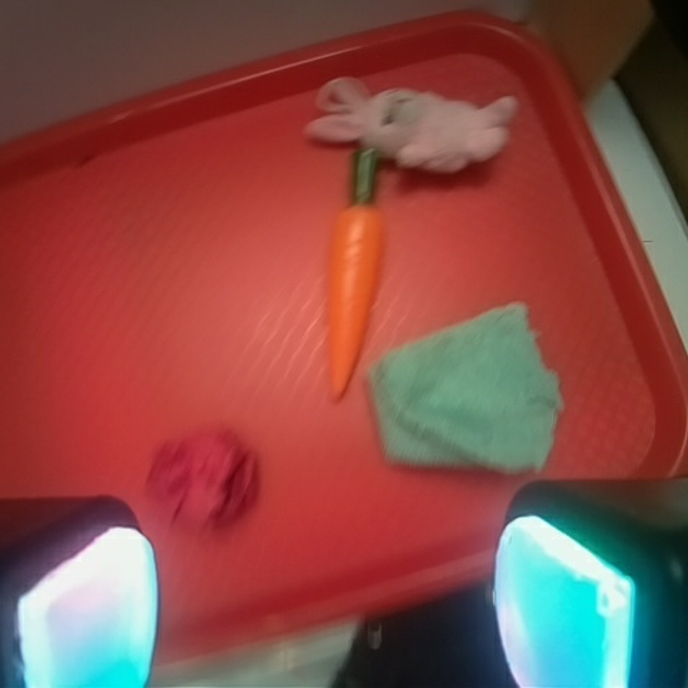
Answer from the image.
- If the red crumpled cloth ball tows the carrot behind it, which way is the pair heading in the image, left or right?
- Left.
- To centre the red crumpled cloth ball in the shot, which way should the camera pan, left or right?
- Left.
- Which way does the red tray at pixel (105, 287) travel if it's shoved inward, toward the photo's middle, right or left?
- Right.
